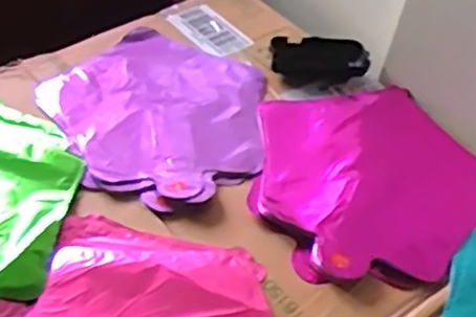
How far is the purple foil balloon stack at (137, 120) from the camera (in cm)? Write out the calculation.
Opposite edges: (35, 91), (266, 91)
Actual size ≈ 24.2 cm
Apparent size = 266 - 35 = 231 px
Focal length ≈ 650 px
Distance = focal length × actual size / apparent size = 650 × 24.2 / 231 = 68.1 cm
